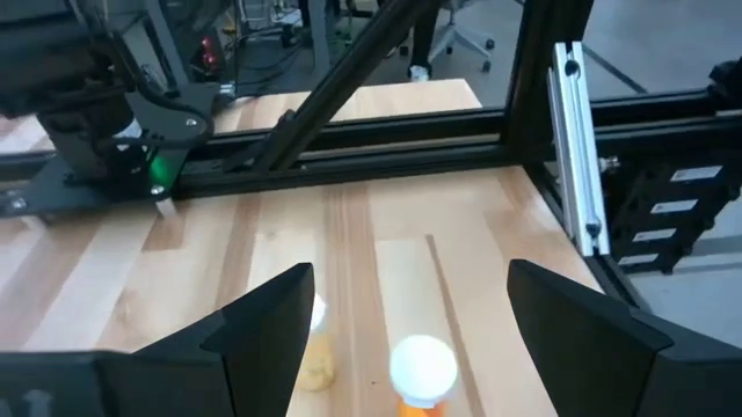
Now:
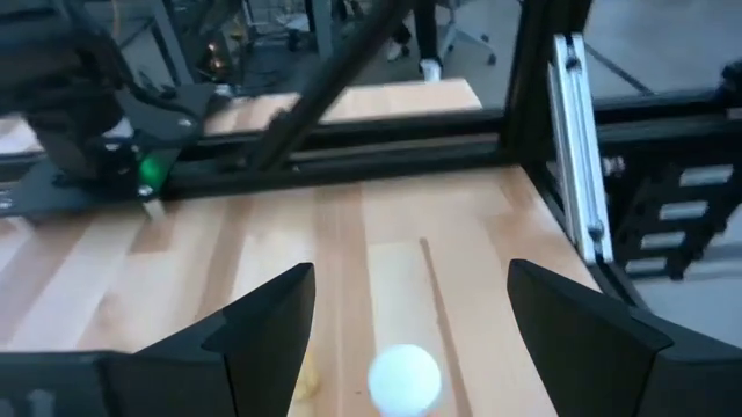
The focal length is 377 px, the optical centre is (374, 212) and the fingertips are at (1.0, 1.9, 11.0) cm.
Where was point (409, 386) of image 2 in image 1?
[429, 373]
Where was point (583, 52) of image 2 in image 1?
[582, 57]
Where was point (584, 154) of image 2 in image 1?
[583, 154]
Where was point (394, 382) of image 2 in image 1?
[415, 369]
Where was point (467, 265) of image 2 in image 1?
[472, 261]
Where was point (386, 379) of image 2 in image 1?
[407, 366]
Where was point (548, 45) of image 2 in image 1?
[549, 51]
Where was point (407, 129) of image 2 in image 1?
[412, 128]
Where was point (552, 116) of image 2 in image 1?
[552, 117]
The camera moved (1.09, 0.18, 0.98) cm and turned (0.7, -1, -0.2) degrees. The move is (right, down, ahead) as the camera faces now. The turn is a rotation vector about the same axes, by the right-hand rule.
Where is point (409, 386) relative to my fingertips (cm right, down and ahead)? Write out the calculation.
Same point in image 1: (429, 373)
Lens distortion: small
Without the rotation = (429, 373) rotated by (-0.7, 1, 0.2) degrees = (435, 379)
Shift in x = 435 - 409 = 26 px
Pixels from centre = 435 - 374 = 61 px
Depth = (focal length * move right - pixels from centre * move ahead) / shift = (377 * 1.09 - 61 * 0.98) / 26 = (410.93 - 59.78) / 26 = 351.15 / 26 = 13.5 cm
Right of the camera = (x - centre x) * depth / focal length = (409 - 374) * 13.5 / 377 = 1.3 cm
Down from the camera = (y - centre y) * depth / focal length = (386 - 212) * 13.5 / 377 = 6.2 cm
From the fingertips = (right, down, depth) - fingertips = (1.3, 6.2, 13.5) - (1.0, 1.9, 11.0) = (0.3, 4.3, 2.5) cm
Between the fingers? no
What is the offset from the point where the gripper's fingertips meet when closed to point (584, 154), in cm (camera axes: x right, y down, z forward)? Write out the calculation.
Same point in image 1: (583, 154)
Lens distortion: small
Without the rotation = (583, 154) rotated by (-0.7, 1, 0.2) degrees = (591, 159)
Shift in x = 591 - 584 = 7 px, too small to triangulate
Estimated depth ~ 25.5 cm
Right of the camera ~ 14.4 cm
Down from the camera ~ -3.9 cm
From the fingertips = (right, down, depth) - fingertips = (14.4, -3.9, 25.5) - (1.0, 1.9, 11.0) = (13.4, -5.8, 14.5) cm
Between the fingers? no
